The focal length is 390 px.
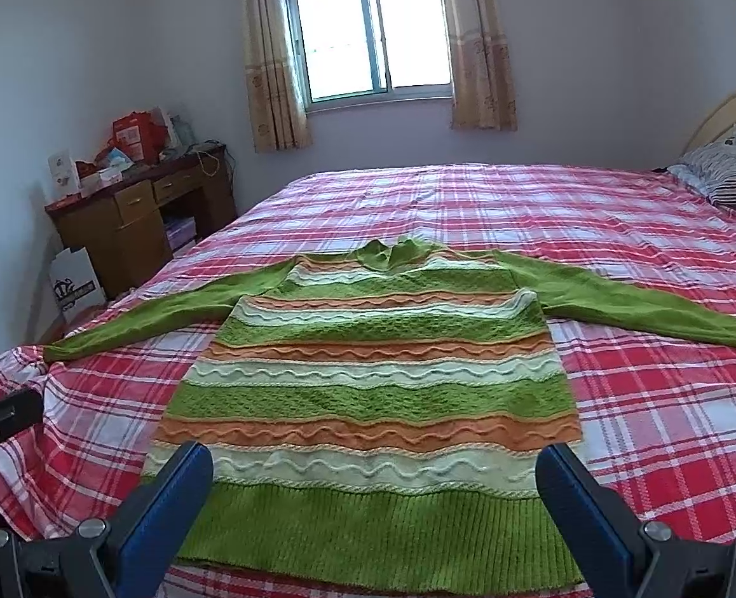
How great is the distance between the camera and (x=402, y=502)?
255 mm

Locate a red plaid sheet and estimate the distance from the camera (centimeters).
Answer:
(687,441), 23.5 centimeters

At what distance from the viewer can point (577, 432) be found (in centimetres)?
27.4

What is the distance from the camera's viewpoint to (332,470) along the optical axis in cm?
29.0

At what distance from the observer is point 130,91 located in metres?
2.062

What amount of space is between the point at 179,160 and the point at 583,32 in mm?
2500

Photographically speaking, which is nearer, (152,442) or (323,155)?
(152,442)

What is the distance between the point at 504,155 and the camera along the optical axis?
7.030ft

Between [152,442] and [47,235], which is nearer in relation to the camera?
[152,442]

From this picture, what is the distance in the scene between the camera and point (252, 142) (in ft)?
7.889

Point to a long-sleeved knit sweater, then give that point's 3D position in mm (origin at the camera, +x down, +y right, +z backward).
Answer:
[369,391], at (87, 1, -364)

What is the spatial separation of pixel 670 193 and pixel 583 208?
1.670 ft

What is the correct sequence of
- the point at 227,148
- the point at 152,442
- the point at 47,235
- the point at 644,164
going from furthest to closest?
1. the point at 227,148
2. the point at 644,164
3. the point at 47,235
4. the point at 152,442

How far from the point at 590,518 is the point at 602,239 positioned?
71.3cm

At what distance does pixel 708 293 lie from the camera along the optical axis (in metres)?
0.435

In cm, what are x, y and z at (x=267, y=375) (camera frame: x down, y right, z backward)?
(8.0, -10.7, -40.3)

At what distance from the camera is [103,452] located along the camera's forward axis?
1.106ft

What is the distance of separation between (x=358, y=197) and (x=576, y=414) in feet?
3.119

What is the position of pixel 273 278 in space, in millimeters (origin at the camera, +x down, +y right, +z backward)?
(-35, -157, -642)
